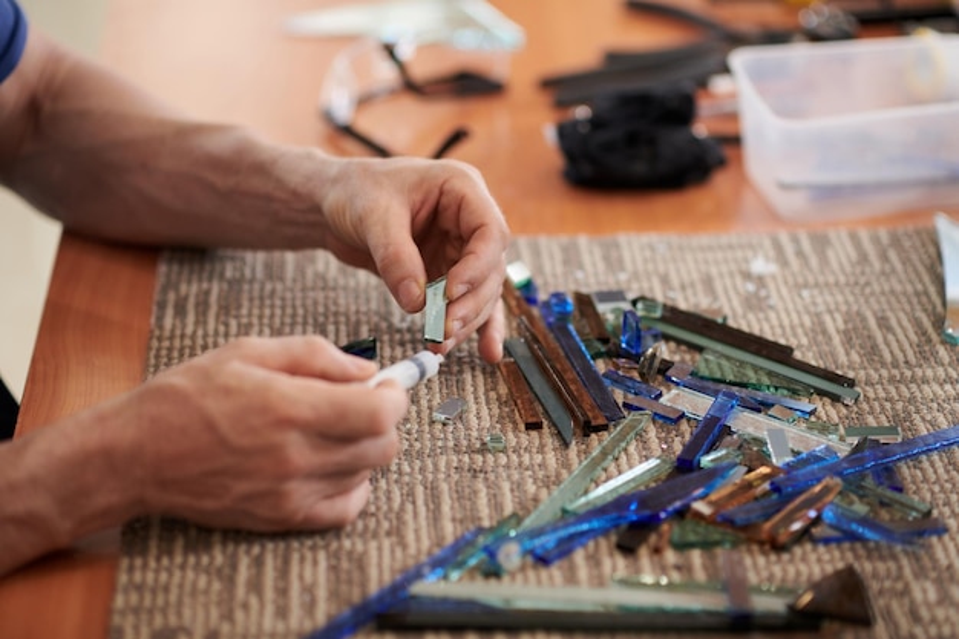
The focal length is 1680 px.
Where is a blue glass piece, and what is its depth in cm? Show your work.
Location: (610, 517)
Edge pixels: (490, 557), (733, 468)
Size in pixels = sqrt((733 - 490)**2 + (557 - 468)**2) = 259 px
Physical size ~ 15.8 cm
Distance from the camera = focal length * physical size / size in pixels = 1680 * 15.8 / 259 = 102.5 cm
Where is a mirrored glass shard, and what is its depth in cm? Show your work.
Location: (751, 422)
Edge pixels: (661, 397), (847, 451)
Size in pixels = sqrt((847 - 661)**2 + (451 - 397)**2) = 194 px
Physical size ~ 12.9 cm
Distance from the camera = focal length * physical size / size in pixels = 1680 * 12.9 / 194 = 111.7 cm
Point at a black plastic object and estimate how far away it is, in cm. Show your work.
Location: (639, 141)
Edge pixels: (559, 146), (714, 140)
Size in pixels = sqrt((714 - 559)**2 + (146 - 140)**2) = 155 px
Physical size ~ 13.1 cm
Distance from the camera = focal length * physical size / size in pixels = 1680 * 13.1 / 155 = 142.0 cm
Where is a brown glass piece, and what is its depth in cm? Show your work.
Location: (555, 362)
Edge pixels: (504, 287), (599, 429)
Size in pixels = sqrt((599 - 504)**2 + (429 - 287)**2) = 171 px
Physical size ~ 11.9 cm
Distance from the camera = focal length * physical size / size in pixels = 1680 * 11.9 / 171 = 116.9 cm
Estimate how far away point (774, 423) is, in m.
1.112
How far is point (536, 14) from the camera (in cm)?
172.8
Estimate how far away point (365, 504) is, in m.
1.045
